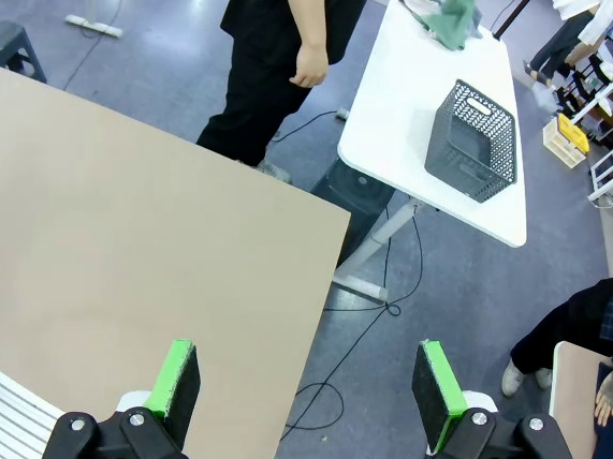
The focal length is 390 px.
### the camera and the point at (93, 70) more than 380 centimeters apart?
no

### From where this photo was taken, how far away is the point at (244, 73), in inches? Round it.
41

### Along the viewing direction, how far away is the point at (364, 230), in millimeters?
1538

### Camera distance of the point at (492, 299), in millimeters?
1973

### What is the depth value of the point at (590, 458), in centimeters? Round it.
85

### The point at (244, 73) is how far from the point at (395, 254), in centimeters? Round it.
120

